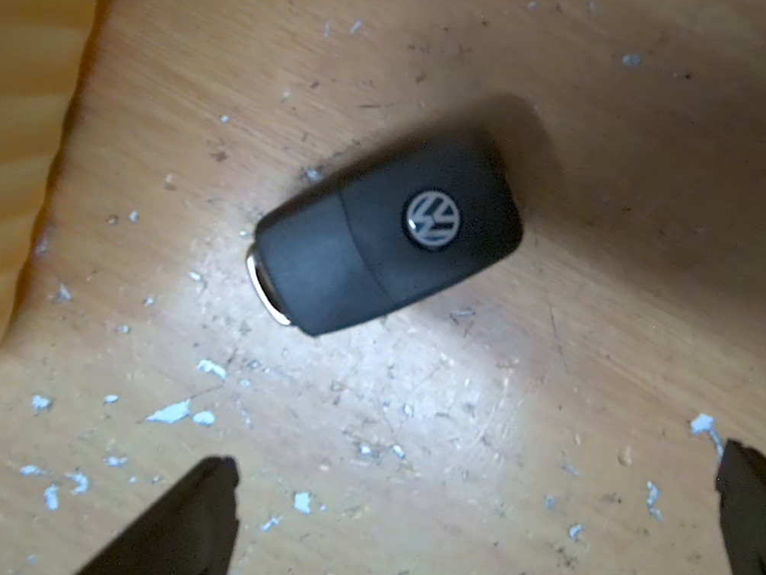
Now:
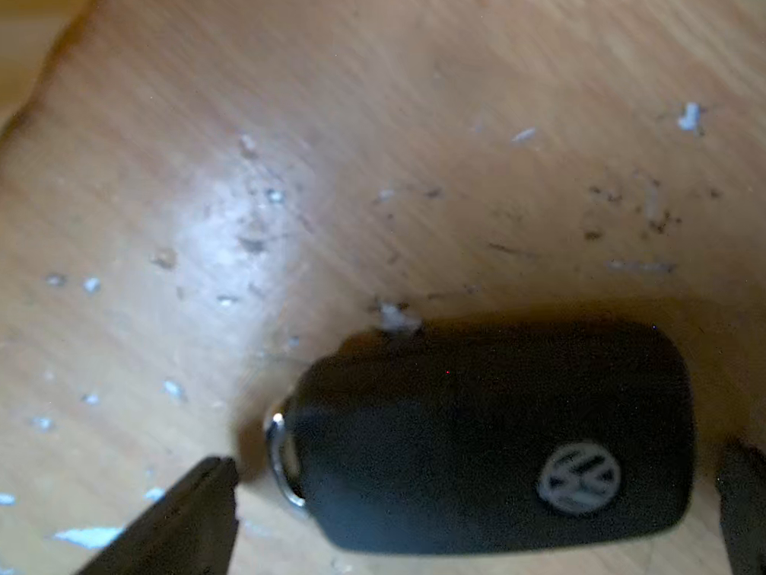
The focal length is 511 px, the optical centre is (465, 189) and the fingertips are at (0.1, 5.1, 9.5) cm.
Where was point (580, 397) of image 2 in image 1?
[415, 164]
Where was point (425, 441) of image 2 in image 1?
[331, 225]
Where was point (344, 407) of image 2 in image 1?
[280, 221]
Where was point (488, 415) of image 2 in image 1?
[363, 193]
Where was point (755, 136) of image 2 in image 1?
out of view
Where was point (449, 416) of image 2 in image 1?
[339, 205]
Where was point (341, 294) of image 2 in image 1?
[280, 172]
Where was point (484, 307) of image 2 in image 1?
[368, 150]
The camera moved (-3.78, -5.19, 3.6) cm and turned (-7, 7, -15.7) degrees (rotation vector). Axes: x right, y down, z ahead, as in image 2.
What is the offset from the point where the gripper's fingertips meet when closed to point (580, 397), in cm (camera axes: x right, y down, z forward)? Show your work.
In image 1: (415, 164)
Lens distortion: small
With the camera's turn undone = (415, 164) rotated by (7, -7, 15.7) degrees = (368, 79)
Disparity in y = 79 - 397 = -318 px
Pixels from centre = 79 - 189 = -110 px
Depth = (focal length * move down - pixels from centre * move ahead) / disparity = (511 * (-5.19) - (-110) * 3.6) / (-318) = (-2652.09 - (-396)) / (-318) = -2256.09 / (-318) = 7.1 cm
Right of the camera ≈ 1.6 cm
Down from the camera ≈ 2.7 cm
From the fingertips = (right, down, depth) - fingertips = (1.6, 2.7, 7.1) - (0.1, 5.1, 9.5) = (1.5, -2.4, -2.4) cm
Would closing now pinch that exact spot? no
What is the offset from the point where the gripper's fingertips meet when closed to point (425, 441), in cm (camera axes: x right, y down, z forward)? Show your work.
In image 1: (331, 225)
Lens distortion: small
With the camera's turn undone = (331, 225) rotated by (7, -7, 15.7) degrees = (266, 115)
Disparity in y = 115 - 441 = -326 px
Pixels from centre = 115 - 189 = -74 px
Depth = (focal length * move down - pixels from centre * move ahead) / disparity = (511 * (-5.19) - (-74) * 3.6) / (-326) = (-2652.09 - (-266.4)) / (-326) = -2385.69 / (-326) = 7.3 cm
Right of the camera ≈ -0.6 cm
Down from the camera ≈ 3.4 cm
From the fingertips = (right, down, depth) - fingertips = (-0.6, 3.4, 7.3) - (0.1, 5.1, 9.5) = (-0.7, -1.7, -2.2) cm
Would closing now pinch that exact spot? no
